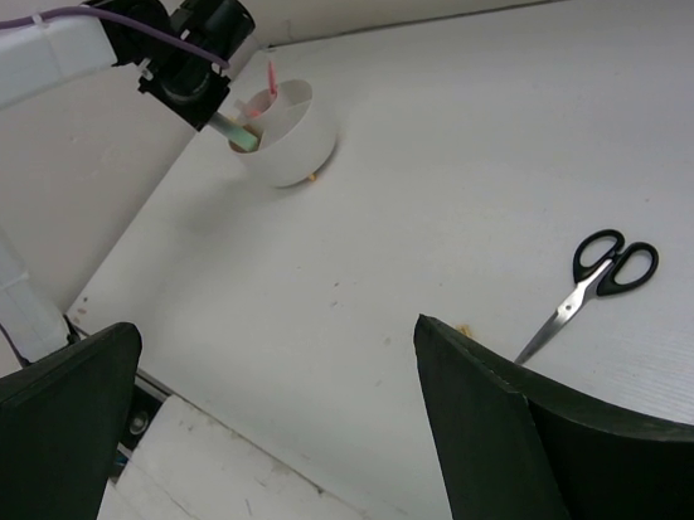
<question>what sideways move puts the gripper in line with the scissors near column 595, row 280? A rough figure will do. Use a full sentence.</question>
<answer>To line the gripper up with the scissors near column 595, row 280, it needs to move 27 centimetres to the right.</answer>
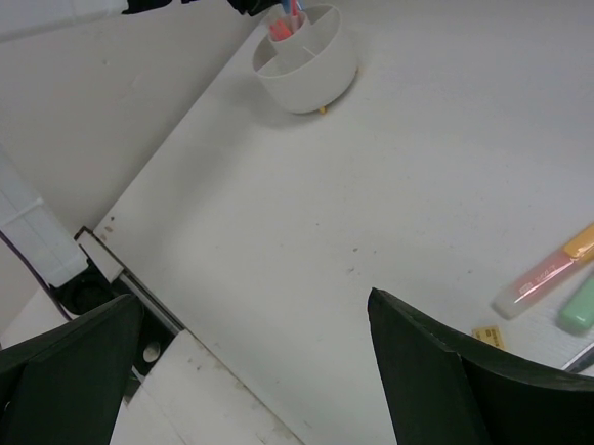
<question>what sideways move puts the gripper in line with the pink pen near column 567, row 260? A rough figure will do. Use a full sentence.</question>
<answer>To line the gripper up with the pink pen near column 567, row 260, it needs to move 27 centimetres to the right.</answer>
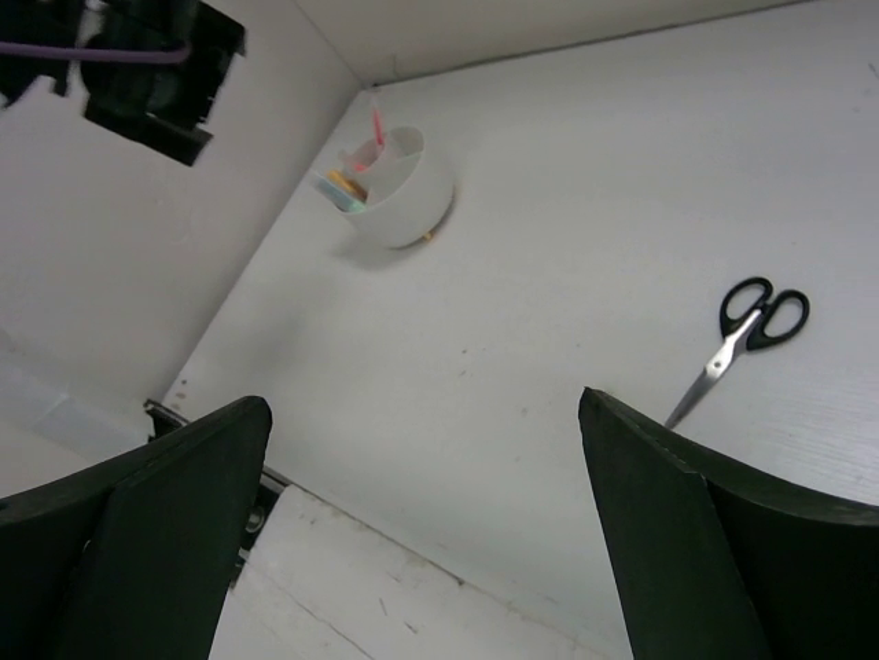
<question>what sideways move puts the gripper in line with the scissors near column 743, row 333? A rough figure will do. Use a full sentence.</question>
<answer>To line the gripper up with the scissors near column 743, row 333, it needs to move 25 centimetres to the right.</answer>
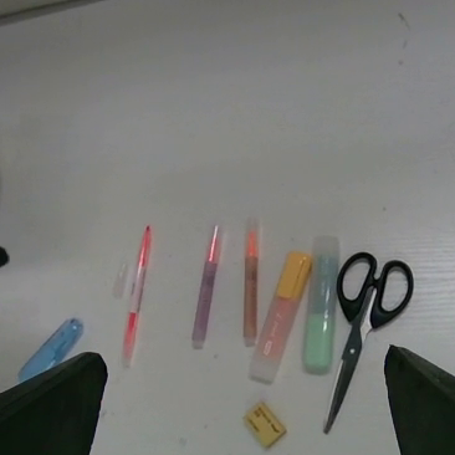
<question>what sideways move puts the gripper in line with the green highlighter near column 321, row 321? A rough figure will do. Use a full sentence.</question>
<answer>To line the gripper up with the green highlighter near column 321, row 321, it needs to move 6 centimetres to the right.</answer>
